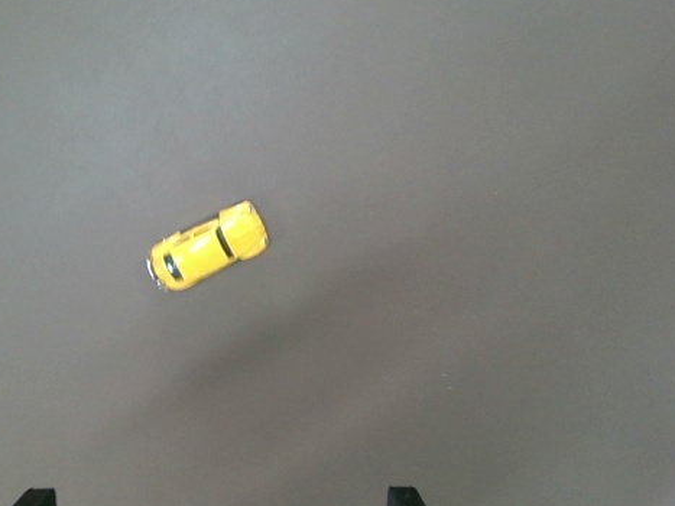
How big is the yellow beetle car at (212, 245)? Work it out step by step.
True size ≈ 10.9 cm
Edge pixels: (152, 274), (261, 222)
Apparent size = √((261 - 152)² + (274 - 222)²) = 121 px
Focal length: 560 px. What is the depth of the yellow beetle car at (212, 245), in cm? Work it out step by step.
Depth = focal length × true size / apparent size = 560 × 10.9 / 121 = 50.4 cm
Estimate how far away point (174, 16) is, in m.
0.47
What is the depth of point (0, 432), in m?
0.53
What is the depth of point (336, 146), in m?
0.51
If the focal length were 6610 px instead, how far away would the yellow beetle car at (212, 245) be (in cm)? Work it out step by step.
Depth = focal length × true size / apparent size = 6610 × 10.9 / 121 = 595.4 cm
